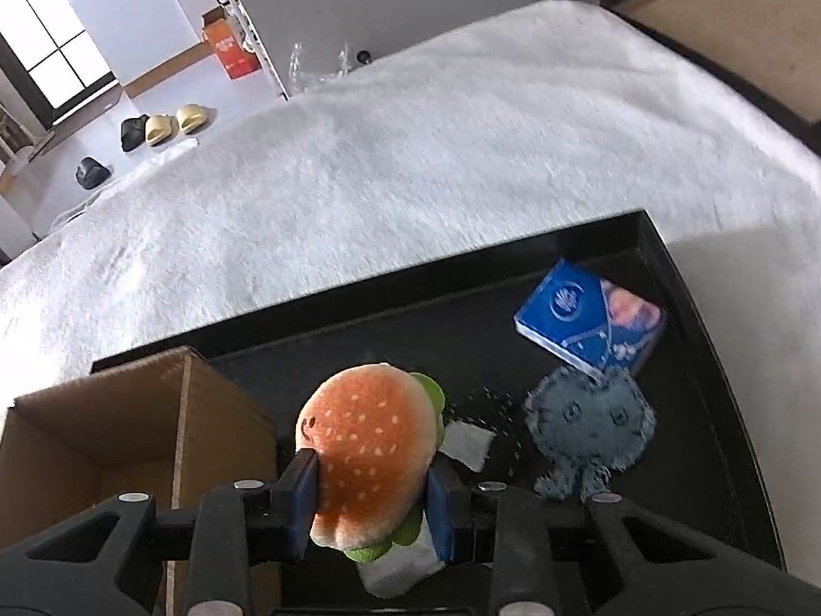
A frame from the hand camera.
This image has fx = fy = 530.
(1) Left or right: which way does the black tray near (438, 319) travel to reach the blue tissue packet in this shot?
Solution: Right
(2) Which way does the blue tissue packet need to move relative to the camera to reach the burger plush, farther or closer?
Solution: Closer
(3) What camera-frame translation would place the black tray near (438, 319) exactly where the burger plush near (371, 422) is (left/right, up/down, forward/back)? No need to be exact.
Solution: Left 39 mm, down 32 mm, back 172 mm
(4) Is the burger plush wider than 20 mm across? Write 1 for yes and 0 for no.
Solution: 1
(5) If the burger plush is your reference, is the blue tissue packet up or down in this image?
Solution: Up
